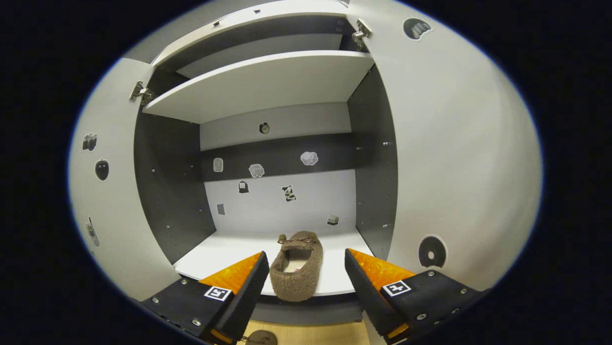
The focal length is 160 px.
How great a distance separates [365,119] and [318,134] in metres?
0.171

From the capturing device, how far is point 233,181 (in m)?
0.480

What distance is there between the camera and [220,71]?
0.178m

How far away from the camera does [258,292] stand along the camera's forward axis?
9.0cm

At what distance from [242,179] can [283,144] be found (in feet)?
0.600

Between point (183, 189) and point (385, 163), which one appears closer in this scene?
point (385, 163)

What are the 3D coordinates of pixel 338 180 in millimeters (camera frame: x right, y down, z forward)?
(102, 29, 487)

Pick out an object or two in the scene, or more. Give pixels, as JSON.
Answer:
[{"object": "shelved slipper", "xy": [297, 265]}]

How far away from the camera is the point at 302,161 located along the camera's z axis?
1.562ft

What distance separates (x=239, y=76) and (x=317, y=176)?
14.66 inches

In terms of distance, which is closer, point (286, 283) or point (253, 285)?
point (253, 285)

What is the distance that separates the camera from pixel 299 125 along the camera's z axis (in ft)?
1.509

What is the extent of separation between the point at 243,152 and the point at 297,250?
1.174 ft

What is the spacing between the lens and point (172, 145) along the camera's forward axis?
308 millimetres

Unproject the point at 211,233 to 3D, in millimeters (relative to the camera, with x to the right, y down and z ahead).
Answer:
(-345, 252, 466)

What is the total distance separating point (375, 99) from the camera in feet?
0.788

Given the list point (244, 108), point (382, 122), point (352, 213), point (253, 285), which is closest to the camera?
point (253, 285)

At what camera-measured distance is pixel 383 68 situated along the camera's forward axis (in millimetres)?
164
